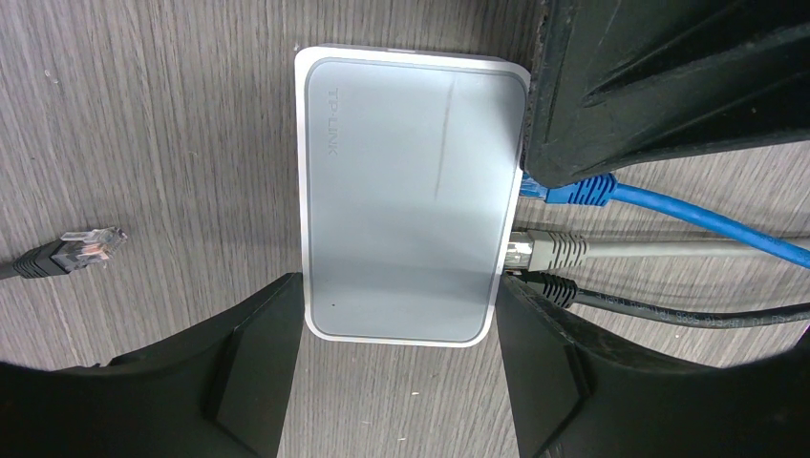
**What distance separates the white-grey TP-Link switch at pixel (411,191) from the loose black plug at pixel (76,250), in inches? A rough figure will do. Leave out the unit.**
5

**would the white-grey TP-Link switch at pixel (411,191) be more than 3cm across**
Yes

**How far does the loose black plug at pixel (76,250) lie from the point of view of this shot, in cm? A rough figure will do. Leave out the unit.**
14

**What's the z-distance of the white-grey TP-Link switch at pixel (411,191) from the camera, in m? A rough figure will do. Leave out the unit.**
0.13

